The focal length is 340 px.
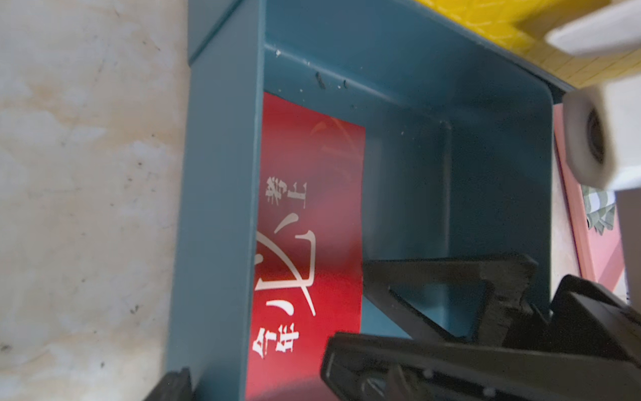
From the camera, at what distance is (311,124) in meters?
0.145

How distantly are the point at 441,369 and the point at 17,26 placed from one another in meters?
0.153

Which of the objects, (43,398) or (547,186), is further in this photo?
(547,186)

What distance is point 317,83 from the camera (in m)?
0.147

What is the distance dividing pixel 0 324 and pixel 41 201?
0.035 meters

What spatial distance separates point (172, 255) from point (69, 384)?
48 millimetres

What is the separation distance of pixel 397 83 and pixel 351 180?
0.049 metres

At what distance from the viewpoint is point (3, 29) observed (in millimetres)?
89

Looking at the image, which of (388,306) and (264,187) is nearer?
(264,187)

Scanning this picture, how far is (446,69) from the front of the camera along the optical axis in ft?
0.494

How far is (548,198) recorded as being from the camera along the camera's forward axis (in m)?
0.177

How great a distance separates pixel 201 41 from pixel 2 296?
94 millimetres

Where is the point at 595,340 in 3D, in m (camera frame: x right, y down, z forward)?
(0.082, 0.039, 0.114)

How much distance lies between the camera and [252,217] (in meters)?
0.077

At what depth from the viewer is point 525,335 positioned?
0.151 metres

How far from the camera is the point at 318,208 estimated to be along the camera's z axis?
14.7 centimetres

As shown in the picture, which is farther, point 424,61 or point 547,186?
point 547,186

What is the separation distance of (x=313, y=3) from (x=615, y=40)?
0.289 ft

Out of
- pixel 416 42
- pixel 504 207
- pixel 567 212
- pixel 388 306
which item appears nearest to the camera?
pixel 416 42

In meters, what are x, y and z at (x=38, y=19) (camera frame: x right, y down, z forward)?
(-0.090, -0.054, 0.095)

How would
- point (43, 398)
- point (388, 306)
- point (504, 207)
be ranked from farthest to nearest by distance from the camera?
point (504, 207) > point (388, 306) > point (43, 398)

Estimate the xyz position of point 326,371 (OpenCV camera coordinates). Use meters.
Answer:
(0.001, 0.048, 0.104)

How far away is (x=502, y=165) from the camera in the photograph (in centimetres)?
18.9
